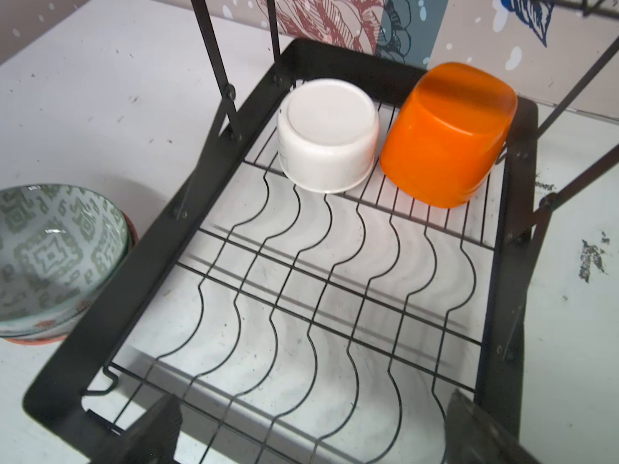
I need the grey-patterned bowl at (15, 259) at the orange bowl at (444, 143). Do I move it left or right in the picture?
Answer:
right
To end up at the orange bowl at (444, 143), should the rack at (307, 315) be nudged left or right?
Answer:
right
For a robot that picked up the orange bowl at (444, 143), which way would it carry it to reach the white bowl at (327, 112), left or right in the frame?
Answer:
left
